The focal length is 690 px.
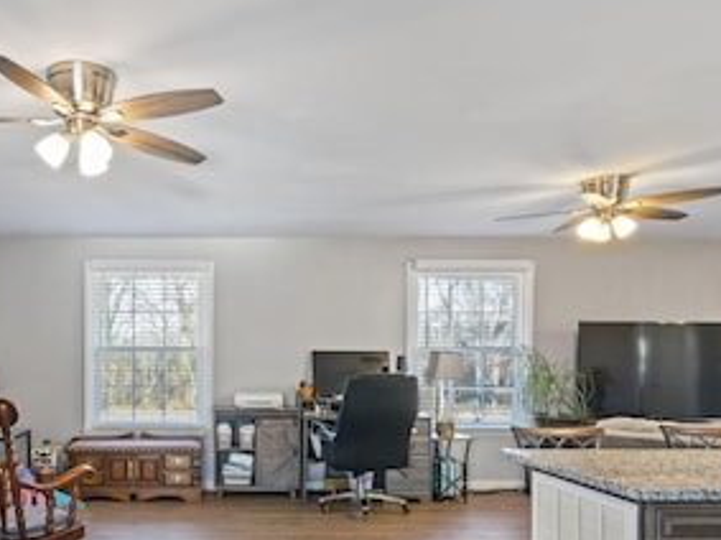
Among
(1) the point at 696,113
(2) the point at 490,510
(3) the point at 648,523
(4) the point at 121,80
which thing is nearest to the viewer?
(3) the point at 648,523

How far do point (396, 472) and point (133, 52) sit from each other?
4.52 metres

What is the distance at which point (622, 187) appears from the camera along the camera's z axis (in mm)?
4757

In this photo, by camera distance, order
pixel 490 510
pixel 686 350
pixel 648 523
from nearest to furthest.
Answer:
pixel 648 523, pixel 490 510, pixel 686 350

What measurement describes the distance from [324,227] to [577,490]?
4.00 meters

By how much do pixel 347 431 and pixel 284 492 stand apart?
1278 mm

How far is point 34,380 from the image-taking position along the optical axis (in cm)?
591

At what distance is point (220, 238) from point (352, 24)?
406cm

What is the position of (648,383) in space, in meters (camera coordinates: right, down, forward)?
(2.47, 1.06, 6.76)

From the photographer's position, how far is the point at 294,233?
6380 mm

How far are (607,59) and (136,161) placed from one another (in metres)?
2.41

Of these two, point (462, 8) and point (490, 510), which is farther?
point (490, 510)

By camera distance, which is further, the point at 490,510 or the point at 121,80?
the point at 490,510

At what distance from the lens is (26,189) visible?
14.5 feet

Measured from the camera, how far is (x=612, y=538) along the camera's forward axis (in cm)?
228

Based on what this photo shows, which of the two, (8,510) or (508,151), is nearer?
(8,510)

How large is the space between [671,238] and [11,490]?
6270 millimetres

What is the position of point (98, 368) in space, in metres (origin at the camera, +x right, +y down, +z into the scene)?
(-2.46, 0.91, 6.06)

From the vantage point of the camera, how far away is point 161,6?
7.57ft

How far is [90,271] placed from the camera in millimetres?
6109

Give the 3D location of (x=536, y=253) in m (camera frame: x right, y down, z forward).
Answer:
(1.54, -0.10, 7.01)

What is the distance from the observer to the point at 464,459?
639 cm

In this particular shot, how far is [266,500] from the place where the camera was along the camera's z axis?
5.76m
